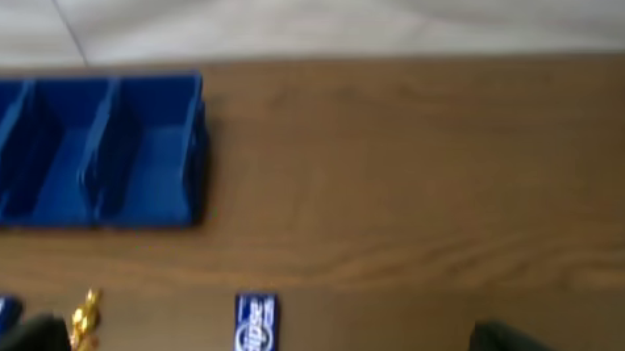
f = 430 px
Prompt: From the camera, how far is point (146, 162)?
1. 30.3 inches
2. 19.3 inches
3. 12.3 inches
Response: 2

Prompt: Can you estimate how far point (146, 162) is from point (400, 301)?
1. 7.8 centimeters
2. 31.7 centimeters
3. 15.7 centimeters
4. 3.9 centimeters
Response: 2

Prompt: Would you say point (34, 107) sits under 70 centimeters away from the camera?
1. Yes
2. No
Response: 1

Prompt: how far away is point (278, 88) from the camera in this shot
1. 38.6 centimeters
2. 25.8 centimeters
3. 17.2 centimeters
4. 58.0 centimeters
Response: 4

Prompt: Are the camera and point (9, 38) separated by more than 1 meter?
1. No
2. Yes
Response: 1

